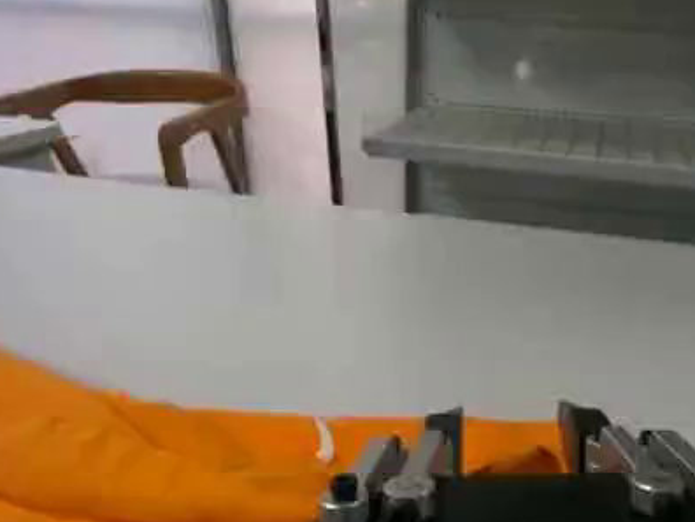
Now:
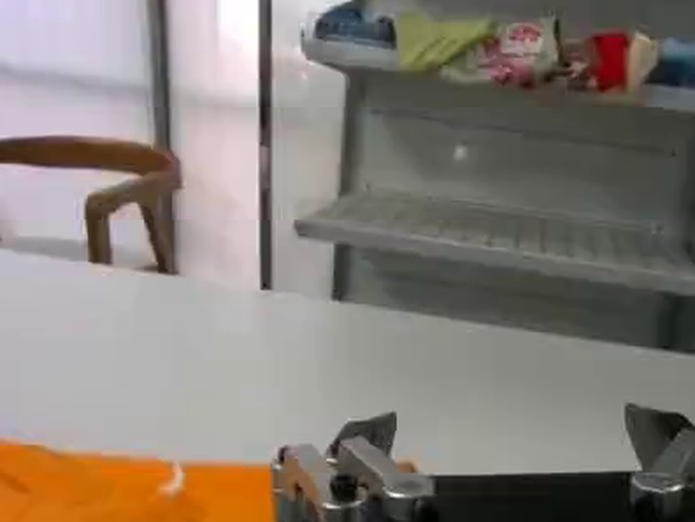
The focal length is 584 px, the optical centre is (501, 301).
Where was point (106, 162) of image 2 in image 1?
[175, 94]
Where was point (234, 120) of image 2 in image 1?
[294, 43]
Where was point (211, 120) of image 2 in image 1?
[272, 44]
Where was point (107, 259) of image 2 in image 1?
[184, 190]
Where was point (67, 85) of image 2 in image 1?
[131, 16]
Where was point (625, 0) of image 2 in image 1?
out of view
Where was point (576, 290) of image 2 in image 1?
[663, 202]
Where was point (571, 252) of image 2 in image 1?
[661, 157]
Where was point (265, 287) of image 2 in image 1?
[337, 203]
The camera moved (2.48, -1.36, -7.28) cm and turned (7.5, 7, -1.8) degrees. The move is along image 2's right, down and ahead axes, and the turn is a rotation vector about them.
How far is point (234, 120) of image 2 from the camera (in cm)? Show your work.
In image 1: (294, 43)
Lens distortion: small
Without the rotation = (294, 43) rotated by (-7.5, -7, 1.8) degrees = (229, 112)
Disparity in y = 112 - 120 = -8 px, too small to triangulate
Estimated depth ≈ 181.1 cm
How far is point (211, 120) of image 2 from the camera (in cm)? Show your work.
In image 1: (272, 44)
Lens distortion: small
Without the rotation = (272, 44) rotated by (-7.5, -7, 1.8) degrees = (206, 111)
Disparity in y = 111 - 120 = -9 px, too small to triangulate
Estimated depth ≈ 182.0 cm
